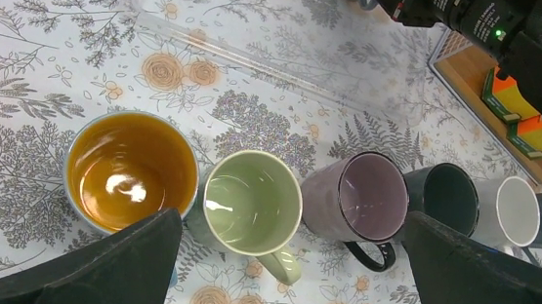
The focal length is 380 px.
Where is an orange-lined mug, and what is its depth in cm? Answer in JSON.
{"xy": [132, 171], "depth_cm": 34.3}
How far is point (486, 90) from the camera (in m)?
0.59
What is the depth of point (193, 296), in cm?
36.5
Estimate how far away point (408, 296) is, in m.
0.49
